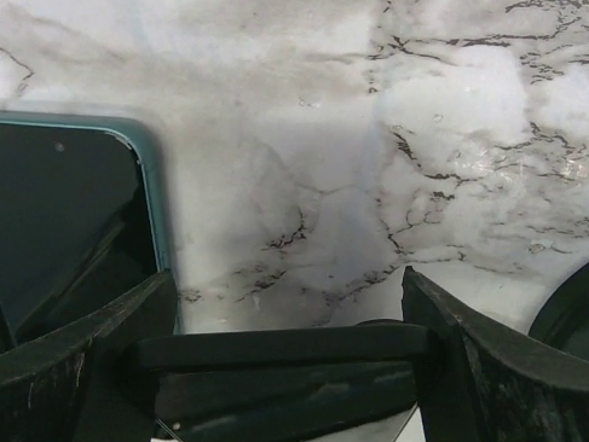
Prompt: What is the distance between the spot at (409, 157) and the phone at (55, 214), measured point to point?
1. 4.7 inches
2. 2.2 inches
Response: 1

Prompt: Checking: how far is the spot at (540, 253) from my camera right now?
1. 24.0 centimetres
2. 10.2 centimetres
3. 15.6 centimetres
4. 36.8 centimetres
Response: 3

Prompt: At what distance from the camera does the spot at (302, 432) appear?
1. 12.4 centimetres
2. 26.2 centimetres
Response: 1

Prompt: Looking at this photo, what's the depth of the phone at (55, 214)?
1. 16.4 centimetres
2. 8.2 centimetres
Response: 1

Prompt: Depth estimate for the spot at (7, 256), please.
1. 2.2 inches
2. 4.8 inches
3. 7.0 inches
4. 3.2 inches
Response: 3

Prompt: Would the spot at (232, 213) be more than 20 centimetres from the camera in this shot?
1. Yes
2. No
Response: 2

